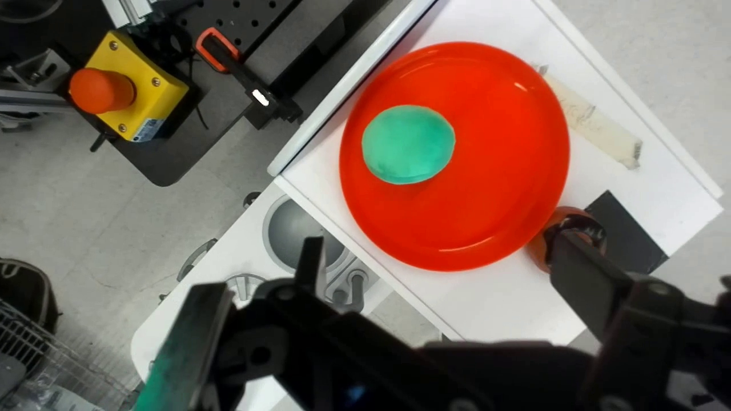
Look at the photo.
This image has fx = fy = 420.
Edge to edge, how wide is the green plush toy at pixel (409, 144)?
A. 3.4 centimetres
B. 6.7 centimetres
B. 6.7 centimetres
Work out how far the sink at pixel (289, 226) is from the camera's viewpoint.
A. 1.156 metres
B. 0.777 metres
B. 0.777 metres
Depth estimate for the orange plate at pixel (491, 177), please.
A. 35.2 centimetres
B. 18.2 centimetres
A. 35.2 centimetres
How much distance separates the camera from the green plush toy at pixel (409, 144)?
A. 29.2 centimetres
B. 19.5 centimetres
A. 29.2 centimetres
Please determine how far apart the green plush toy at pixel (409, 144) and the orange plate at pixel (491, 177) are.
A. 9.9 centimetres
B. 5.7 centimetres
A. 9.9 centimetres
